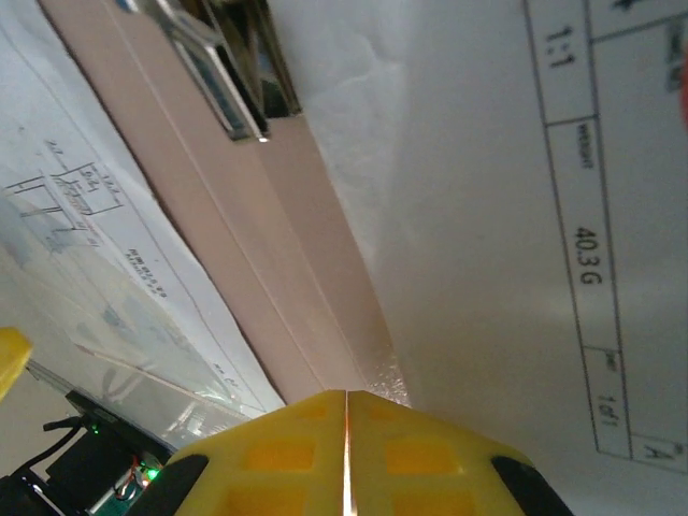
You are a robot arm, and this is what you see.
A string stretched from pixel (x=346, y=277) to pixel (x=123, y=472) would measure 44.7 centimetres.
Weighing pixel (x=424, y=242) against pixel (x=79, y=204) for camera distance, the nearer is pixel (x=424, y=242).
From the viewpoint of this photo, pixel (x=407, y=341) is 8.0 centimetres away.
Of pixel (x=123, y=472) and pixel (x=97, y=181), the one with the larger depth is pixel (x=123, y=472).
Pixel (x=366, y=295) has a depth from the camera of 8.1 centimetres.
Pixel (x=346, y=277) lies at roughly 8.1 centimetres from the camera.
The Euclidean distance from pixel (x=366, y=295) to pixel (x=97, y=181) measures 8.6 centimetres.
